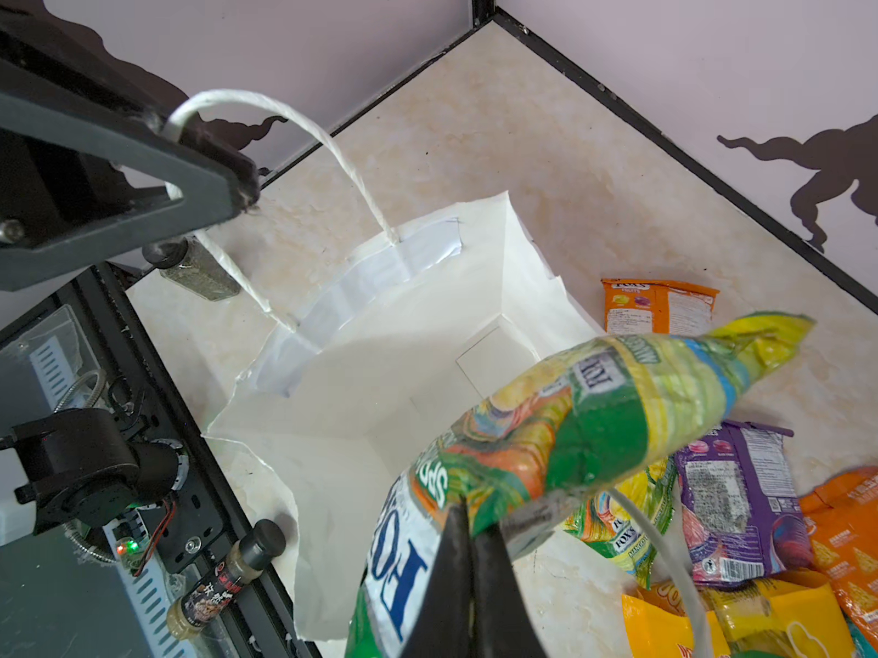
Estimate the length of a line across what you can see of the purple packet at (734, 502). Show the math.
True size ≈ 11.1 cm
Endpoints: (683, 511), (794, 492)
Size in pixels = sqrt((794 - 683)^2 + (511 - 492)^2) = 113 px
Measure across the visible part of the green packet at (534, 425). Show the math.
True size ≈ 3.6 cm
Endpoints: (505, 386), (587, 499)
Size in pixels = sqrt((587 - 505)^2 + (499 - 386)^2) = 140 px
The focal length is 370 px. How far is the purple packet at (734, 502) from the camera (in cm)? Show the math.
Depth = focal length * true size / size in pixels = 370 * 11.1 / 113 = 36.3 cm
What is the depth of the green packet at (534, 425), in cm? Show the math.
Depth = focal length * true size / size in pixels = 370 * 3.6 / 140 = 9.5 cm
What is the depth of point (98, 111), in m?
0.109
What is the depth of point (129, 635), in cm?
38.3
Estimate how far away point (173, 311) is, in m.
0.504
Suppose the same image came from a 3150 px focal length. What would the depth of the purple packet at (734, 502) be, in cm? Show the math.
Depth = focal length * true size / size in pixels = 3150 * 11.1 / 113 = 309.4 cm
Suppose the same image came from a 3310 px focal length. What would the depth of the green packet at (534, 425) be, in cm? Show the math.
Depth = focal length * true size / size in pixels = 3310 * 3.6 / 140 = 85.1 cm
